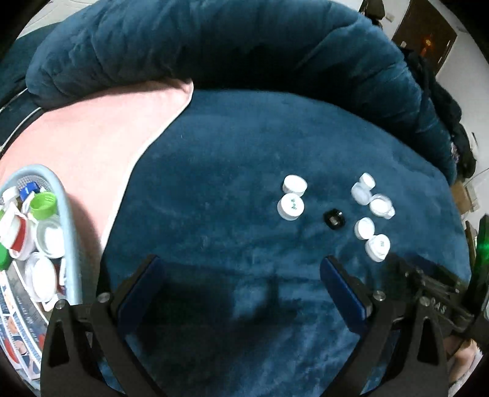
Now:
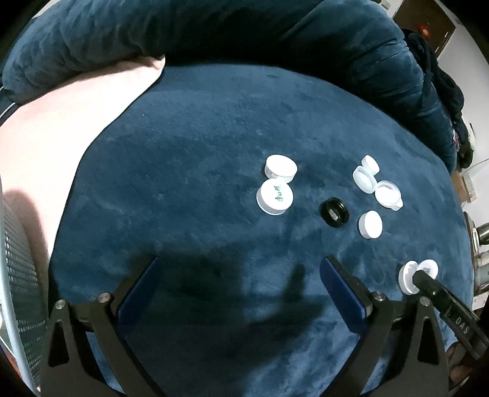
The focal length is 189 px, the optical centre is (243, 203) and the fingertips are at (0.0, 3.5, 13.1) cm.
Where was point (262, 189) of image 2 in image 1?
[282, 201]
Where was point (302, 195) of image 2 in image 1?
[310, 206]
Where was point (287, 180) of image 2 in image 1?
[300, 195]
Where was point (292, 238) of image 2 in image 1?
[302, 237]
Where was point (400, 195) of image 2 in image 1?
[392, 206]
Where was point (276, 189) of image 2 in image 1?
[292, 201]
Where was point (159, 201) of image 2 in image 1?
[206, 208]
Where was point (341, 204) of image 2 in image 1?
[339, 213]
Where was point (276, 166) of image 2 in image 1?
[291, 184]
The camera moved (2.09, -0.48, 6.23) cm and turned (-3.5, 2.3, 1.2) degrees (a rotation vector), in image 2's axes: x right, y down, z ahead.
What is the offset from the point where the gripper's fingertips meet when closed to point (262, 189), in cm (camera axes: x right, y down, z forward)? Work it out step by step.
In image 1: (282, 201)
Lens distortion: small
Corrected for the turn = (282, 201) rotated by (3.5, -2.3, -1.2) degrees = (274, 189)
Shift in x = 274 − 262 = 12 px
Pixels from centre = 274 − 243 = 31 px
Depth = (focal length × move right − pixels from centre × move ahead) ÷ shift = (189 × 2.09 − 31 × 6.23) ÷ 12 = (395.01 − 193.13) ÷ 12 = 201.88 ÷ 12 = 16.8 cm
Right of the camera = (x − centre x) × depth ÷ focal length = (262 − 243) × 16.8 ÷ 189 = 1.7 cm
Down from the camera = (y − centre y) × depth ÷ focal length = (189 − 203) × 16.8 ÷ 189 = -1.2 cm
From the fingertips = (right, down, depth) − fingertips = (1.7, -1.2, 16.8) − (0.0, 3.5, 13.1) = (1.7, -4.7, 3.7) cm
Between the fingers? no
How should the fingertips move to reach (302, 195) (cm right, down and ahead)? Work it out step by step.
In image 1: (310, 206)
Lens distortion: small
Corrected for the turn = (310, 206) rotated by (3.5, -2.3, -1.2) degrees = (302, 193)
Shift in y = 193 − 195 = -2 px, too small to triangulate
Depth ≈ 18.9 cm
Right of the camera ≈ 6.1 cm
Down from the camera ≈ -0.8 cm
From the fingertips = (right, down, depth) − fingertips = (6.1, -0.8, 18.9) − (0.0, 3.5, 13.1) = (6.1, -4.3, 5.8) cm
Between the fingers? no
